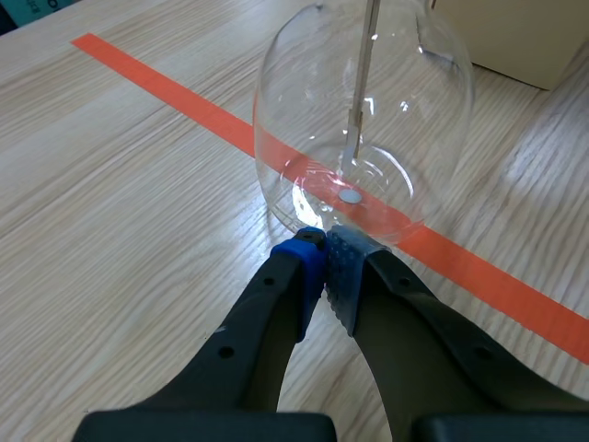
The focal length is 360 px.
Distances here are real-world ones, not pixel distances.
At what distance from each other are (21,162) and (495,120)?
0.989 ft

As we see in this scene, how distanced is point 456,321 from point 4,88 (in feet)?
1.12

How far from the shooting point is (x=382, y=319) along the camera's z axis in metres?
0.11

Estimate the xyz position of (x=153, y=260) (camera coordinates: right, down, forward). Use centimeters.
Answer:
(-7.3, 1.6, 18.2)

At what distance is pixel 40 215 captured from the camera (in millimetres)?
201

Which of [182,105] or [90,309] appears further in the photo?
[182,105]

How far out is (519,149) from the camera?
0.21 metres

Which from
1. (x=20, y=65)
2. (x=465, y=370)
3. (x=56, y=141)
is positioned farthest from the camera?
(x=20, y=65)

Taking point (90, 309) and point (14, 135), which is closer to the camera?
point (90, 309)

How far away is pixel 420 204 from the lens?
7.60 inches

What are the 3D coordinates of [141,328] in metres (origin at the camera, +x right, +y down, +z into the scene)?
(-0.071, 0.045, 0.163)

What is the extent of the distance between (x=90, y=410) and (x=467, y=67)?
30.2cm

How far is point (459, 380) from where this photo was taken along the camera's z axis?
76 mm

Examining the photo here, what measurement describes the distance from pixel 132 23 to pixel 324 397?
1.107ft

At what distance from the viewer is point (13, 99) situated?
0.26 m

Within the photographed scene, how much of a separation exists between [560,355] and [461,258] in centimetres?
5.5

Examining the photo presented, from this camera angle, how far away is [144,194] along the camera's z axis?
206 millimetres

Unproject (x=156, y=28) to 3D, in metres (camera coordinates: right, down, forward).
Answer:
(-0.121, -0.172, 0.308)

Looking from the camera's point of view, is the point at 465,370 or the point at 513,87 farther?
the point at 513,87

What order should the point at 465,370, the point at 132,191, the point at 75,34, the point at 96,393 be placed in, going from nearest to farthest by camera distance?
the point at 465,370 → the point at 96,393 → the point at 132,191 → the point at 75,34

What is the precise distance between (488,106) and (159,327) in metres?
0.24

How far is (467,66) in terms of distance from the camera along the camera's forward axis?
0.26 metres

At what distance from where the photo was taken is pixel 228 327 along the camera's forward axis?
0.09 meters
